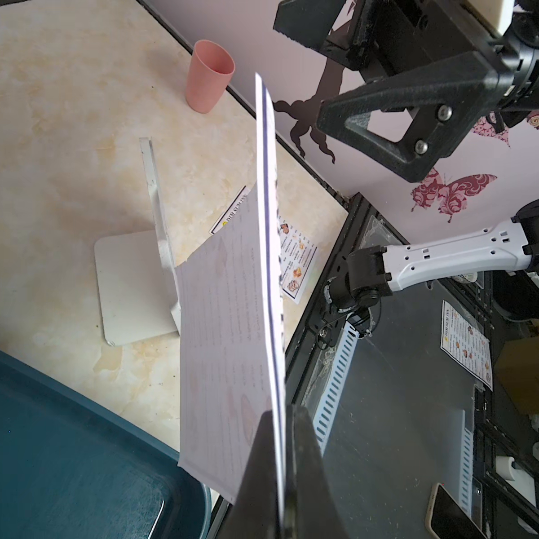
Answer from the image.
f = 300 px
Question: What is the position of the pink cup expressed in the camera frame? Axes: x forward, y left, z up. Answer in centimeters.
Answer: (59.3, 13.3, 35.8)

